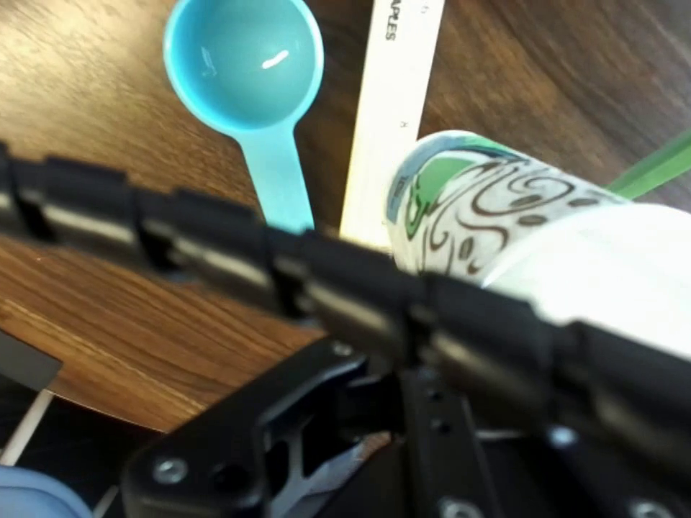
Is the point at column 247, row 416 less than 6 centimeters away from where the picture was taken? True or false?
false
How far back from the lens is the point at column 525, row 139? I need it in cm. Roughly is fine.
Approximately 27 centimeters.
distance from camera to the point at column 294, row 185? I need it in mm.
About 249 millimeters from the camera.
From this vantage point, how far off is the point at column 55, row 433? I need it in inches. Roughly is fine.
Around 59 inches.
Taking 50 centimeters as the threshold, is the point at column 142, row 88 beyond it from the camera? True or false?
false
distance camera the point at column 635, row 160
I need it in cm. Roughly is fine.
I'd estimate 29 centimeters.
